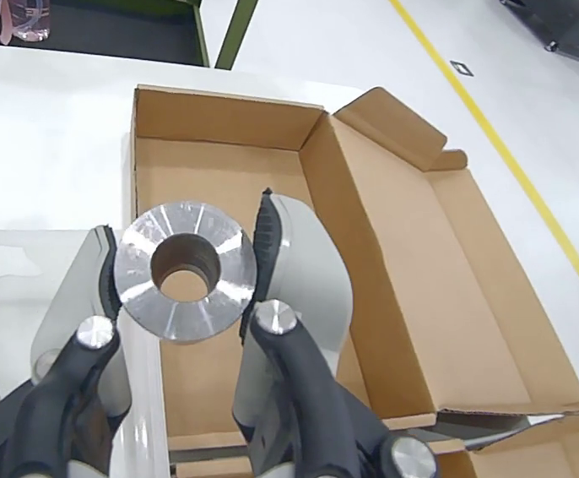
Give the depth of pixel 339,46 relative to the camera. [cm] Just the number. 196.4
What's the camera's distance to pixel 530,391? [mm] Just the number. 466
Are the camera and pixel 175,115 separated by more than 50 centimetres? No
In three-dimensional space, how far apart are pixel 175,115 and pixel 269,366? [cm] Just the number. 37.7
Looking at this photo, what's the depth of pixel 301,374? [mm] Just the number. 81
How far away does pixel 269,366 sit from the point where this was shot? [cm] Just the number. 8.6
